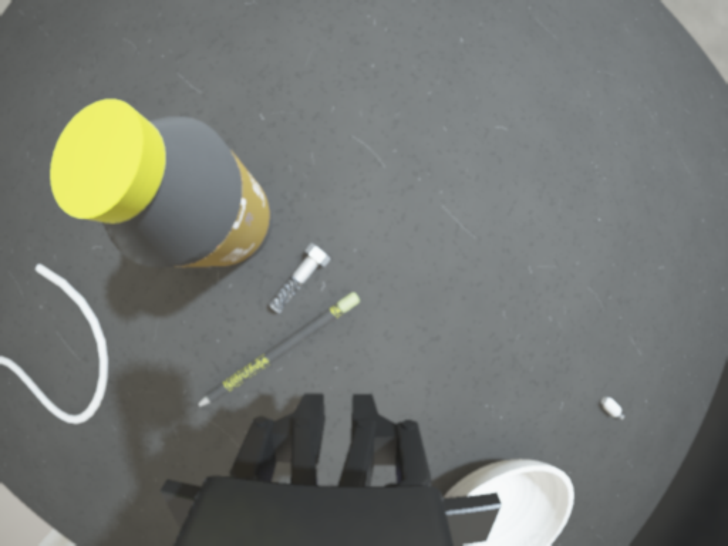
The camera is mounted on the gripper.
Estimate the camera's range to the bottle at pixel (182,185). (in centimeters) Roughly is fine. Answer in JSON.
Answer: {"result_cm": 9}
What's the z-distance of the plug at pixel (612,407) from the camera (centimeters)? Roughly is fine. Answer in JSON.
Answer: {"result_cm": 23}
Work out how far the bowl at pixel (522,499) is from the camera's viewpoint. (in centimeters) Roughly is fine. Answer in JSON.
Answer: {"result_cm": 22}
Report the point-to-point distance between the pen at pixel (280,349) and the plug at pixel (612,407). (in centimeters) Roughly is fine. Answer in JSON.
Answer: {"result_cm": 27}
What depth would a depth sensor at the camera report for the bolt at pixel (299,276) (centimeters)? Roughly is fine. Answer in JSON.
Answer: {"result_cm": 20}
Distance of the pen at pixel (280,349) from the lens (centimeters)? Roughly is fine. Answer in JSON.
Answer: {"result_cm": 20}
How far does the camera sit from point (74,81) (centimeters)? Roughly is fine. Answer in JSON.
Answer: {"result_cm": 18}
